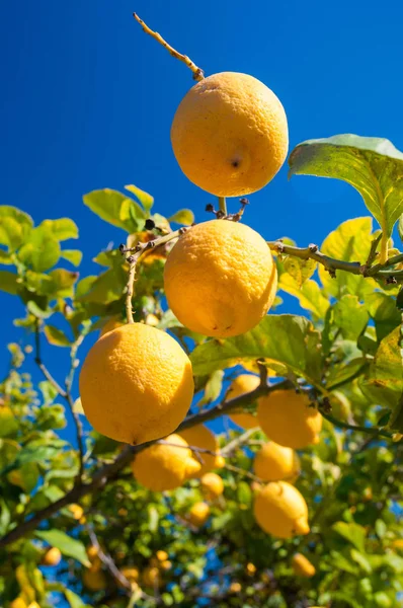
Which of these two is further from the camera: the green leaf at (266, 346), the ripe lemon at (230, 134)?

the green leaf

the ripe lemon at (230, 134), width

6.6 centimetres

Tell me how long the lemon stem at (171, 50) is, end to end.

5.4 centimetres

